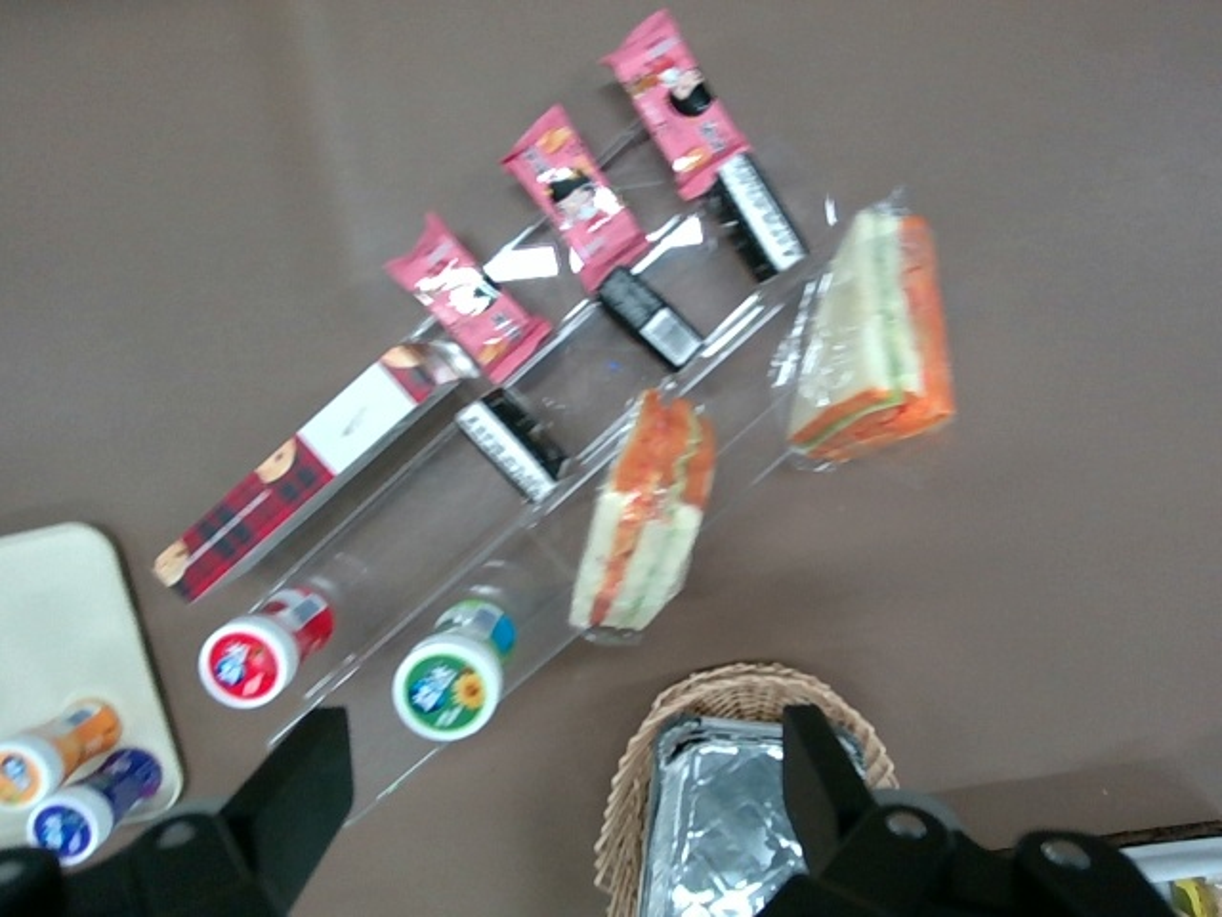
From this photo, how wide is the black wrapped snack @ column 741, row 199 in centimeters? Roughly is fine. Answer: 3 cm
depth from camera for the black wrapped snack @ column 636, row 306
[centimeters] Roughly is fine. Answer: 45 cm
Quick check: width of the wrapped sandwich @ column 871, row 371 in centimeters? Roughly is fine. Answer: 8 cm
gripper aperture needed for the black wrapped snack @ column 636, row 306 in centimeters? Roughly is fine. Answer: 3 cm
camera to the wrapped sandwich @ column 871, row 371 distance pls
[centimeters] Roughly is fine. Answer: 34 cm
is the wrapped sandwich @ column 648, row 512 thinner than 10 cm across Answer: yes
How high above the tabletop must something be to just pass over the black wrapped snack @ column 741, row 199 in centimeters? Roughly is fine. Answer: 14 cm
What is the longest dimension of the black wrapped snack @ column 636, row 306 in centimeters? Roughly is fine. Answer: 7 cm
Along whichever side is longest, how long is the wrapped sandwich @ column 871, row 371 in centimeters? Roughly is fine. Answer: 13 cm
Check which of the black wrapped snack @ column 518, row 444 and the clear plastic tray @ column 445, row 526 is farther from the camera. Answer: the clear plastic tray
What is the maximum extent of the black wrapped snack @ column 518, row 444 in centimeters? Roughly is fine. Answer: 7 cm
